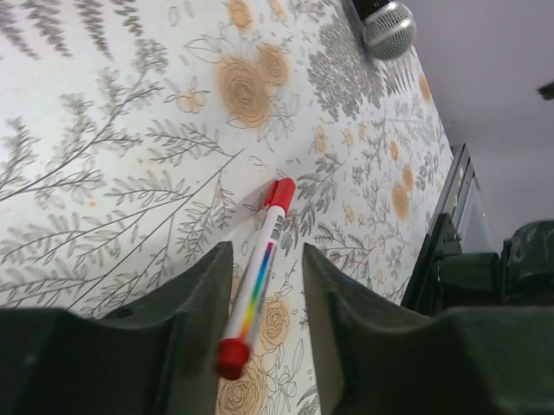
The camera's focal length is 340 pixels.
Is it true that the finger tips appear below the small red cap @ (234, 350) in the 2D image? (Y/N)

N

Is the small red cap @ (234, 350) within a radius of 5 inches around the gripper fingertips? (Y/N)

Y

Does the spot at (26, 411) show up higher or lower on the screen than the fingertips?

lower

